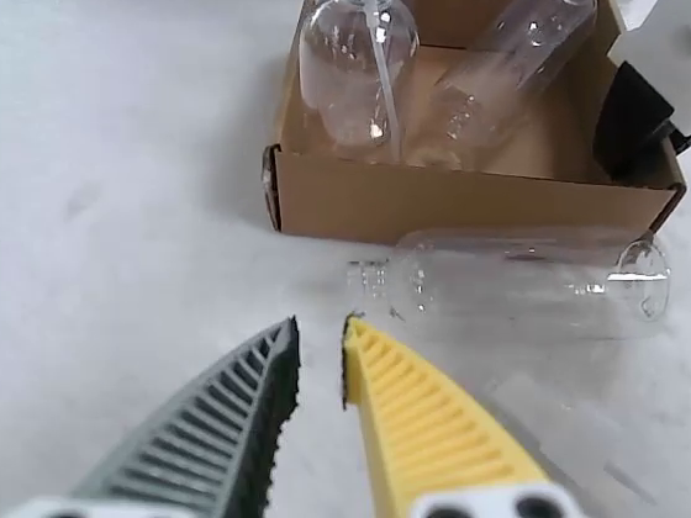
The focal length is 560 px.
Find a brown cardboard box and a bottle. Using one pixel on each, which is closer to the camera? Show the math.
Brown cardboard box: at (547, 181), depth: about 22.6 cm
Bottle: at (480, 99), depth: about 31.8 cm
Comparison: 22.6 < 31.8
Answer: brown cardboard box
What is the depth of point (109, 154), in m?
0.319
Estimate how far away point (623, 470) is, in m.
0.209
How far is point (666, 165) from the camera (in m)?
0.228
